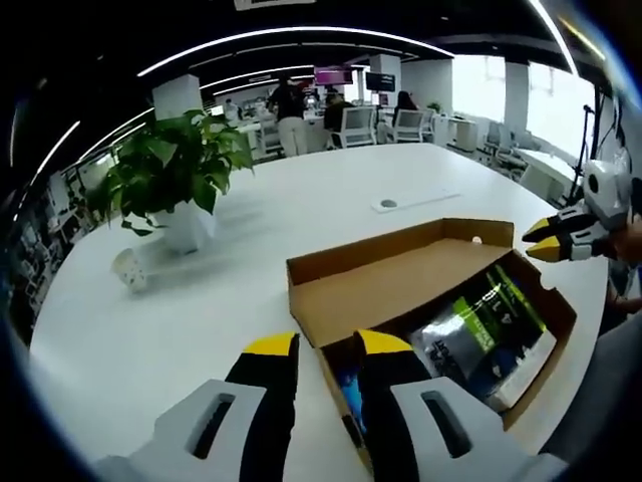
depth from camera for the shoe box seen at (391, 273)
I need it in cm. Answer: 27.2
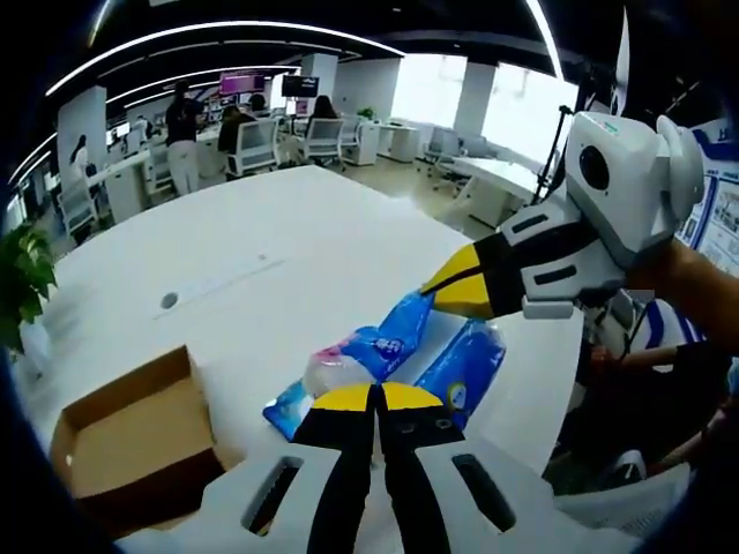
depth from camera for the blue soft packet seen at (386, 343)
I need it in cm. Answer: 13.0
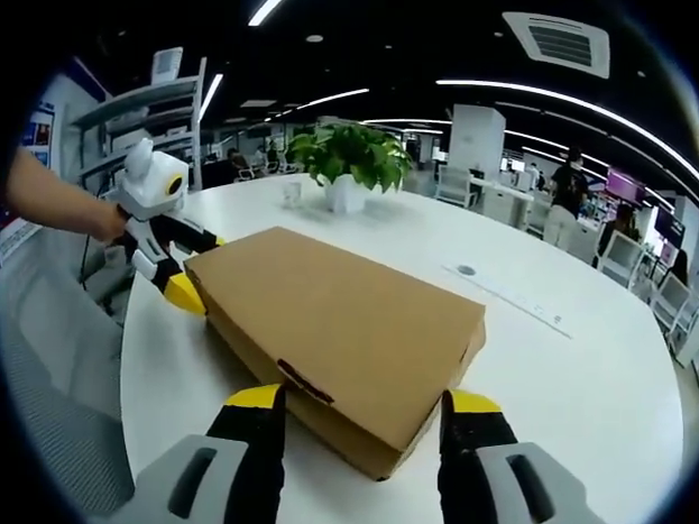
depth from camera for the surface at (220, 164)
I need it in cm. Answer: 234.2
